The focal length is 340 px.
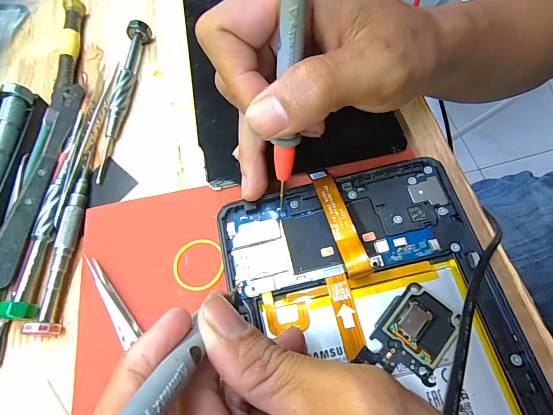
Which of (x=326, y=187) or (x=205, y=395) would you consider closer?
(x=205, y=395)

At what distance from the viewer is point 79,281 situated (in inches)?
7.53

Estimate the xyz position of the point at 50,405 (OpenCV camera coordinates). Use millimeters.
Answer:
(-110, 96, 166)

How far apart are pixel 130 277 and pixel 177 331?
8.5cm

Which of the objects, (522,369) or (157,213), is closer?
(522,369)

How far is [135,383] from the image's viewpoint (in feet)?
0.317

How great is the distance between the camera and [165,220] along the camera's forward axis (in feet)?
0.641

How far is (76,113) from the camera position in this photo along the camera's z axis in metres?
0.241

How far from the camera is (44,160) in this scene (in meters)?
0.214

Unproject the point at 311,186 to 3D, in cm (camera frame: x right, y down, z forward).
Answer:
(1.9, -1.1, 18.5)

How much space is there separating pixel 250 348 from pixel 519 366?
0.390 ft

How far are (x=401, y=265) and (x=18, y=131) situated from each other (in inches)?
9.72

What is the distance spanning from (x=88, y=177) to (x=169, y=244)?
0.076 meters

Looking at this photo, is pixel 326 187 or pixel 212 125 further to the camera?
pixel 212 125

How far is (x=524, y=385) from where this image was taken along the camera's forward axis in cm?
14.3

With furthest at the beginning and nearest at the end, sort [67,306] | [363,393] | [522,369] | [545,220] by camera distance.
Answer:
1. [545,220]
2. [67,306]
3. [522,369]
4. [363,393]

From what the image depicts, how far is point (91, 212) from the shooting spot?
202 mm

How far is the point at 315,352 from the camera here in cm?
15.6

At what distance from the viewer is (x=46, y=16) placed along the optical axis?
29.6 centimetres

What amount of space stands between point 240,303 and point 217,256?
29 mm

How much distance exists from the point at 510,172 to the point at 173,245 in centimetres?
110.0

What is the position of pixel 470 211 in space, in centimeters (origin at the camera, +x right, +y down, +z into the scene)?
(10.7, 0.2, 18.8)

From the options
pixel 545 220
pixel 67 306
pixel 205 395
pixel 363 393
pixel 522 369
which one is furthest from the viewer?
pixel 545 220
